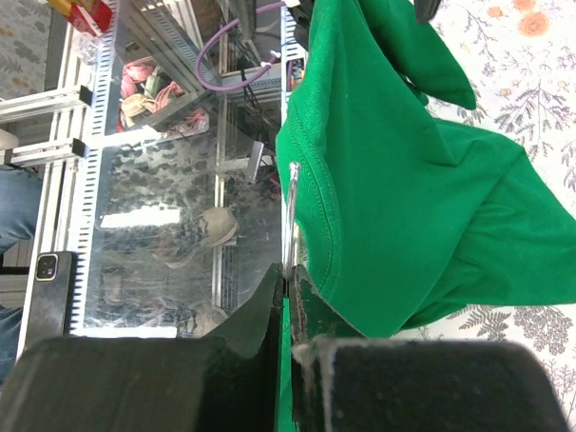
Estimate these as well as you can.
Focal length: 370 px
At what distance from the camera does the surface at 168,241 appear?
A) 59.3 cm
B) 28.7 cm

A)

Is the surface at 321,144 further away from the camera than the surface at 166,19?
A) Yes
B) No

B)

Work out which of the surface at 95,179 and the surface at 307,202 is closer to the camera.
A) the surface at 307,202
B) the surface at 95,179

A)

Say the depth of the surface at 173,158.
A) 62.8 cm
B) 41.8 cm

A)

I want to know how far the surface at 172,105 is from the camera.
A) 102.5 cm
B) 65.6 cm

B)

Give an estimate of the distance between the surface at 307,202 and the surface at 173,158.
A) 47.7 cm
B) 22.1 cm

A)

